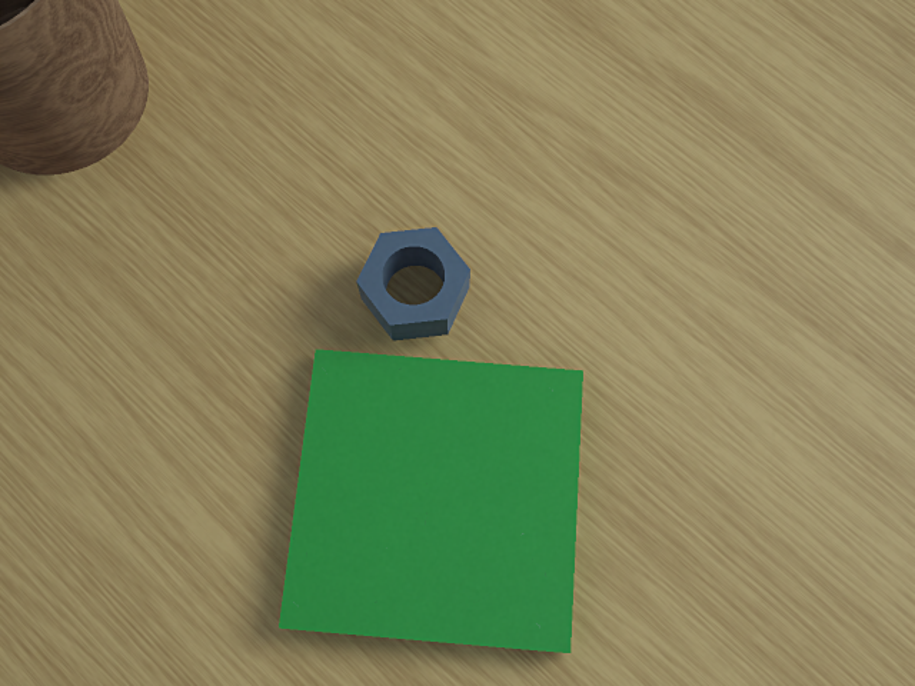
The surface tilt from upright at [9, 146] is 3 degrees.
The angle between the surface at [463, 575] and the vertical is 90 degrees.
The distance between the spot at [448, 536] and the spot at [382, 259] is 9.1cm.
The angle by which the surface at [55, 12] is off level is 90 degrees.
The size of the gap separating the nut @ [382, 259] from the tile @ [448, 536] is 0.7cm.
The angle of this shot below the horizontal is 73 degrees.
